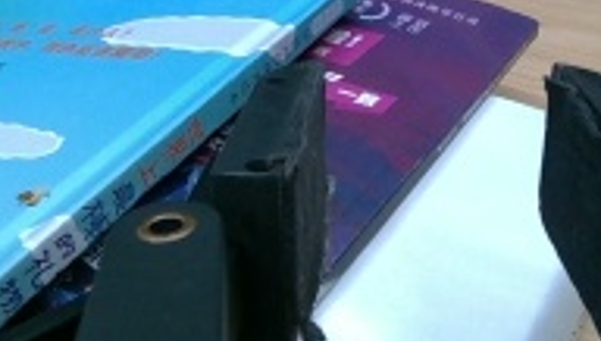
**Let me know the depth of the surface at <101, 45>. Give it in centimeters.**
The depth is 21.4 centimeters.

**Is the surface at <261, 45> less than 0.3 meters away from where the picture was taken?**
yes

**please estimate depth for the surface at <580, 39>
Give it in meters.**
The surface at <580, 39> sits about 0.307 meters away.

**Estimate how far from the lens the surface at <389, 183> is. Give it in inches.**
It's roughly 6.8 inches from the lens.

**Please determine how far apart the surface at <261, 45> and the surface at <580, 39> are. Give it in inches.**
~7.4 inches

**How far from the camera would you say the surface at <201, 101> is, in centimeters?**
It's roughly 17.0 centimeters from the lens.

